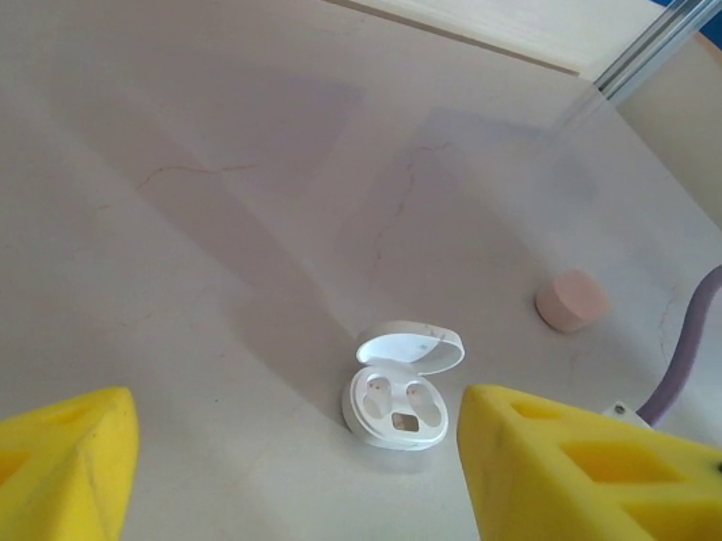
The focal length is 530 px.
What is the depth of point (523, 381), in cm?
35.0
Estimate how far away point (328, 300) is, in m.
0.33
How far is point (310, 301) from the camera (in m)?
0.32
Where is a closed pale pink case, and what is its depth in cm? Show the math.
Pixel: (570, 298)
Endpoints: (554, 275), (584, 325)
Size in the image = sqrt((584 - 554)^2 + (325 - 275)^2) = 58 px
Actual size ≈ 4.0 cm
Distance from the camera = focal length * actual size / size in the image = 530 * 4.0 / 58 = 36.6 cm
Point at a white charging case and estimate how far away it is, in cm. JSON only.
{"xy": [400, 395], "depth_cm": 28.1}
